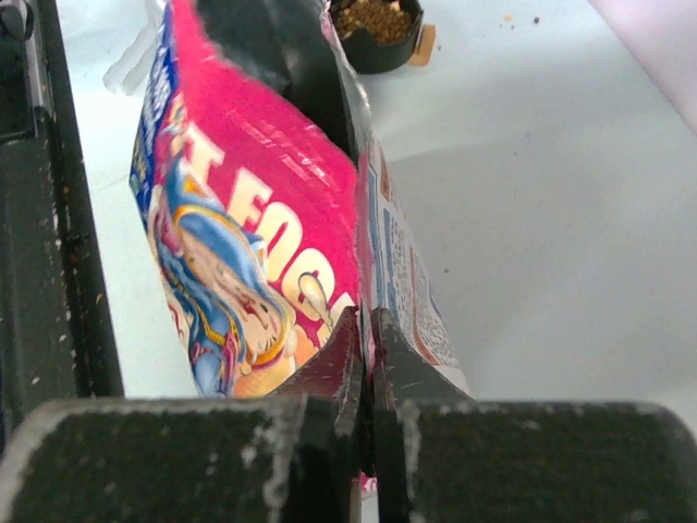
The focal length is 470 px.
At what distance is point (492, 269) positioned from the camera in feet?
1.564

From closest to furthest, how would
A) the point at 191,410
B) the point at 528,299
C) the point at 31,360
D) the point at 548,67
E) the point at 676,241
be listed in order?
the point at 191,410
the point at 31,360
the point at 528,299
the point at 676,241
the point at 548,67

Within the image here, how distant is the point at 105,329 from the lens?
44.2 centimetres

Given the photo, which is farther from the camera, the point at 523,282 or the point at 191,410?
the point at 523,282

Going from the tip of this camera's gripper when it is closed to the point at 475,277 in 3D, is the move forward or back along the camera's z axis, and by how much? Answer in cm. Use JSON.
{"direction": "forward", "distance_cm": 32.2}

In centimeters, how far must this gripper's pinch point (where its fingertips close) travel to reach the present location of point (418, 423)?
11.4

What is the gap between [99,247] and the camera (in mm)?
466

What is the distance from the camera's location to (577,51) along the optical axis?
62.3 cm

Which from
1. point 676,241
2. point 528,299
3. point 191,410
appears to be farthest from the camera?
point 676,241

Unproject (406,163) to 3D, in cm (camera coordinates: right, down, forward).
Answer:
(6.6, -11.0, 52.6)

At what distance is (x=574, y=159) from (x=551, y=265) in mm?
150

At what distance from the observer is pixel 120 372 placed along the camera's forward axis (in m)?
0.424

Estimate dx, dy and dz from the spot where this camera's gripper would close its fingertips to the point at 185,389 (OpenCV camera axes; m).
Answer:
(-0.148, 0.093, 0.264)

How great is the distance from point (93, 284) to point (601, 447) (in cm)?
50.2

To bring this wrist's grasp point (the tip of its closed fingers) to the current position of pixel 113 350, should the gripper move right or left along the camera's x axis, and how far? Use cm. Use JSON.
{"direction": "left", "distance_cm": 22.0}

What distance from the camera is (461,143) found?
543 mm

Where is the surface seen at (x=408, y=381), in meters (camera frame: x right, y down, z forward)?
(0.011, 0.022, 0.086)

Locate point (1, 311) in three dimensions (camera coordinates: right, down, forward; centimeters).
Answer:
(-30.6, 4.4, 42.5)

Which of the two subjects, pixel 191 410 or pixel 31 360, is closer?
pixel 191 410

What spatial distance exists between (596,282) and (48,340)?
52.7cm

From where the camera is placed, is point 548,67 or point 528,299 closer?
point 528,299

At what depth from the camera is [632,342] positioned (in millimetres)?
451

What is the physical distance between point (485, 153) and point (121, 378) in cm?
44.4

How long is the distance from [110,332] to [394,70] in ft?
1.435

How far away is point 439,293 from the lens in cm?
46.3

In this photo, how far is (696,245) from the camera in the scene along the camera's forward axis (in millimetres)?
503

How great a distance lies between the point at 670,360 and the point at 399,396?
0.487m
